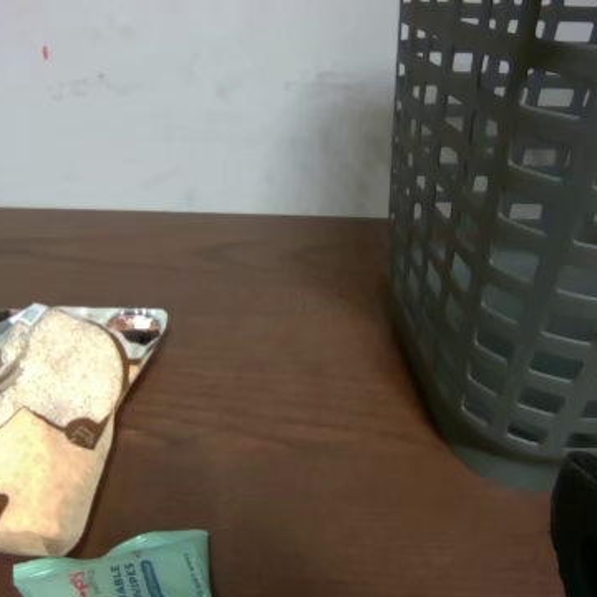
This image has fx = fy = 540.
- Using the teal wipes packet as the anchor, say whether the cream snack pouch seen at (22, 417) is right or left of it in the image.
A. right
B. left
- B
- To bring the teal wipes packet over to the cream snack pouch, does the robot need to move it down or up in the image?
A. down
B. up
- B
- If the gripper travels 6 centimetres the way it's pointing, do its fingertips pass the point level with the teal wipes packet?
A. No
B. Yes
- A
